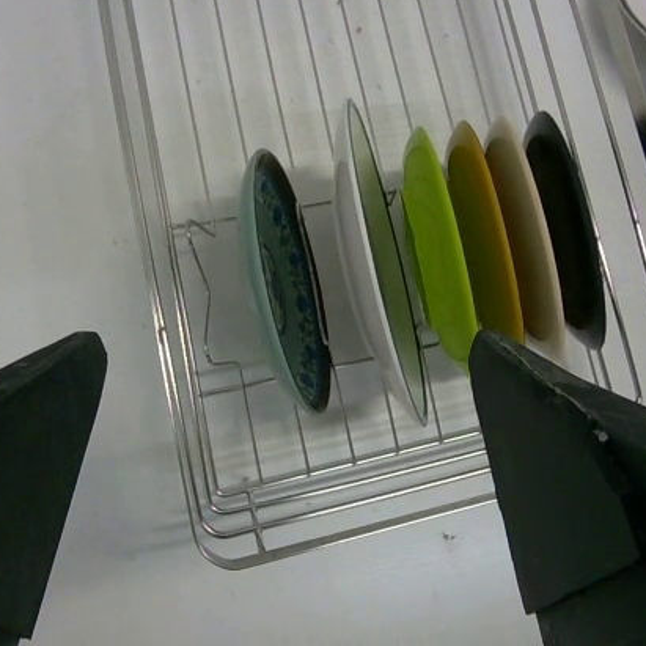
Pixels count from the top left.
Ignoring horizontal offset, is the dark plate seen at <552, 165> down or up from the blue plate seen at <280, 269> in the frame?
Answer:
up
gripper needs to line up with the pale plate seen at <363, 230> — move left or right?
Answer:
right
In the picture, would the pale plate seen at <363, 230> be moved right or left to get to the dark plate seen at <552, 165>?
Answer:
right
Keeping the pale plate seen at <363, 230> where it is, which way must the tan plate seen at <528, 236> be moved to reach it, right or left?
Answer:
left
Going by the image alone, is the blue plate seen at <280, 269> on the right or the left of the tan plate seen at <528, 236>?
Answer:
left
